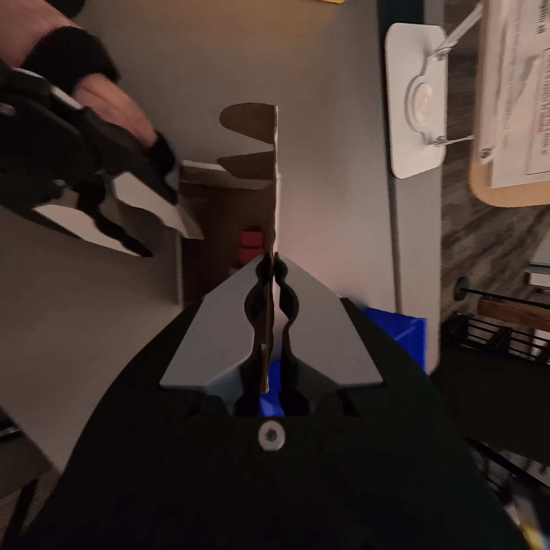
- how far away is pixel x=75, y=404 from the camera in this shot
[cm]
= 24.8
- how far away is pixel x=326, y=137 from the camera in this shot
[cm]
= 33.7
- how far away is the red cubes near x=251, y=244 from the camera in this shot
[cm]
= 28.9
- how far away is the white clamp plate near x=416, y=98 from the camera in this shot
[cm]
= 39.6
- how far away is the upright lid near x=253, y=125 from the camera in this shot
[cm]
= 13.4
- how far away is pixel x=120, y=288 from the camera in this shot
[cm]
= 24.8
